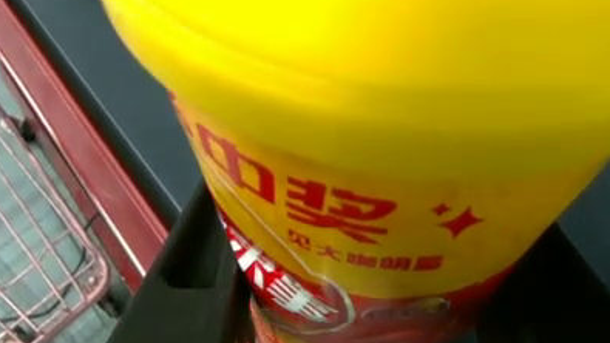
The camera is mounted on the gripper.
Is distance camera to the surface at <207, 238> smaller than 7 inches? yes
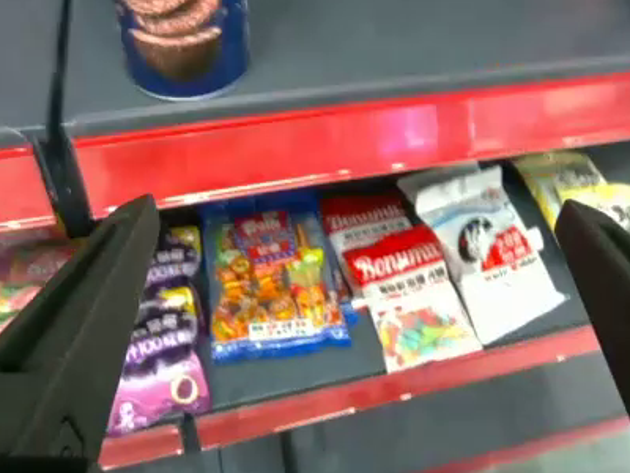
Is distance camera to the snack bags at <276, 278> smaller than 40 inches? yes
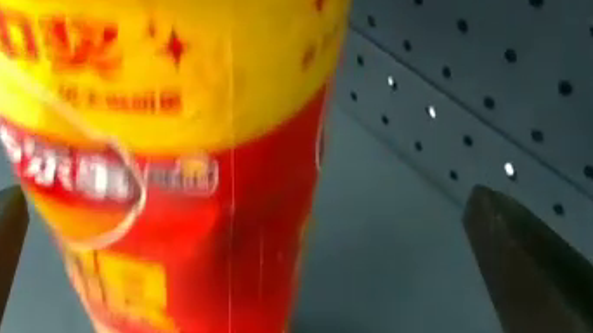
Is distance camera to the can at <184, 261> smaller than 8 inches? yes
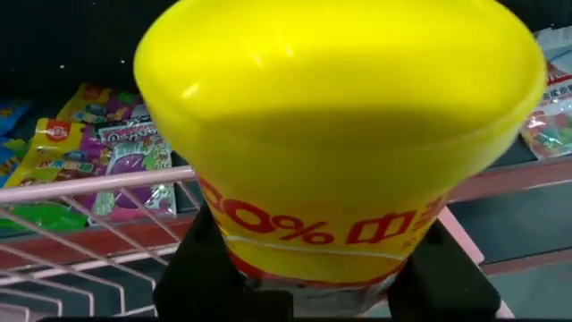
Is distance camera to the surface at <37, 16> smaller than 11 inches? no
